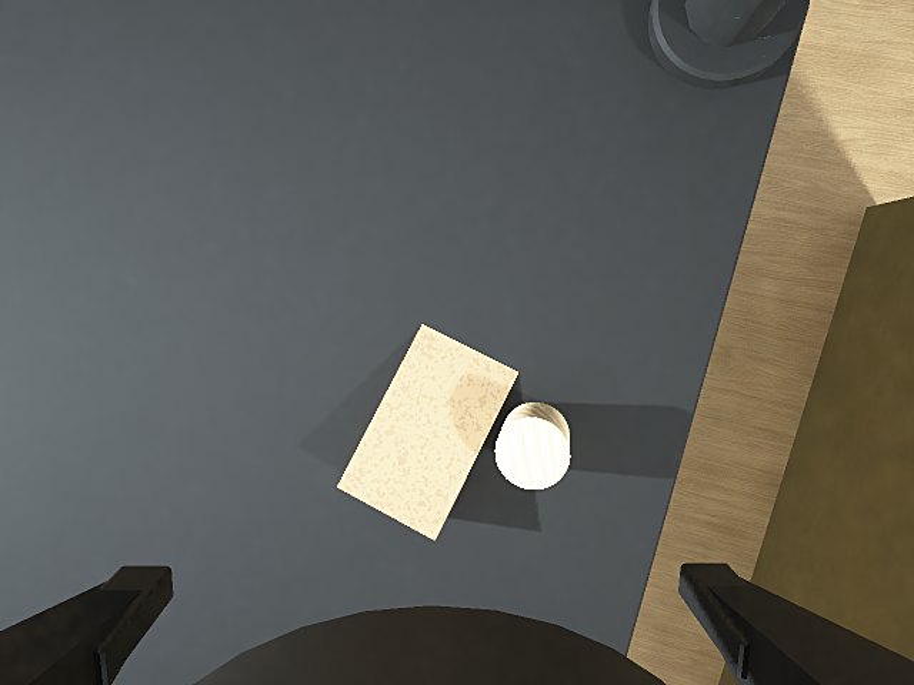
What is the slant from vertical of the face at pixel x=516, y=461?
approx. 90°
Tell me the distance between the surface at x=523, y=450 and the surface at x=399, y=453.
approx. 9cm
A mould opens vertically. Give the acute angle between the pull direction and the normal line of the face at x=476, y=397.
approx. 17°
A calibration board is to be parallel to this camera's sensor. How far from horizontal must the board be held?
approx. 13°
